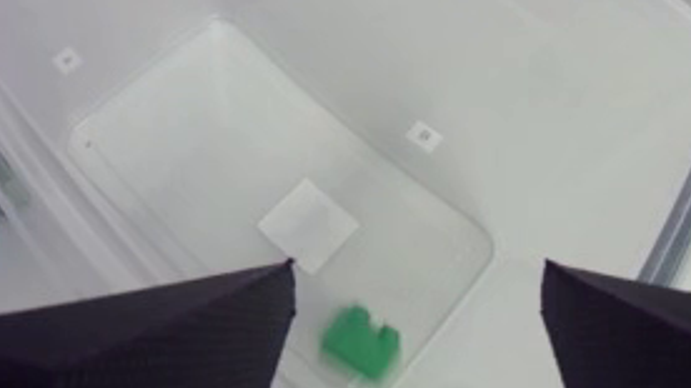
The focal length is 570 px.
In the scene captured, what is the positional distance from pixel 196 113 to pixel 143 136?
0.112ft

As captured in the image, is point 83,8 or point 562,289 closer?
point 562,289

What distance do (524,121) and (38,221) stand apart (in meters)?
0.261

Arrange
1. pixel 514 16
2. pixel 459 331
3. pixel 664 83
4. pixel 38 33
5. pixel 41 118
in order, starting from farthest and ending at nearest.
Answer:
pixel 38 33, pixel 41 118, pixel 459 331, pixel 514 16, pixel 664 83

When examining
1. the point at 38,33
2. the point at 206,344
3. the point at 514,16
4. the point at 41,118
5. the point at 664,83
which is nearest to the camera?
the point at 206,344

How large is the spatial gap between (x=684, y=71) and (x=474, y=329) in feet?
0.574

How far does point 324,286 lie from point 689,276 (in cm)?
22.7

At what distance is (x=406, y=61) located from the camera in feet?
0.883

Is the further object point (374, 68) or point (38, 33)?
point (38, 33)

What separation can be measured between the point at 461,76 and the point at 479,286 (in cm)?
11.7

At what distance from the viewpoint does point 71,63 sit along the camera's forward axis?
1.084ft

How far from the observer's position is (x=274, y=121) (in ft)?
1.078

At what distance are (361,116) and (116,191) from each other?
14.9 centimetres

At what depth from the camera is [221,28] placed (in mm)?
351

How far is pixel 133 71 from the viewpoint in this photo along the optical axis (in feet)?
1.091

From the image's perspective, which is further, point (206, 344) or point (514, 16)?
point (514, 16)

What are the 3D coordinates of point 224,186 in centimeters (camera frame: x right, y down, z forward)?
(-6.7, -0.3, 31.0)

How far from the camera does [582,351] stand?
91 millimetres

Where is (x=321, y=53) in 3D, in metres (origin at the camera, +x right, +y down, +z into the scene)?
(-0.014, -0.078, 0.313)

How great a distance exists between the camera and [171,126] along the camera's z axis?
0.320 meters

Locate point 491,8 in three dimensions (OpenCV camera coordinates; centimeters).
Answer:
(5.7, -7.3, 21.1)

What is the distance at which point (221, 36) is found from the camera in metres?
0.349

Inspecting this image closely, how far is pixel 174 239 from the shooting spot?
0.295 meters
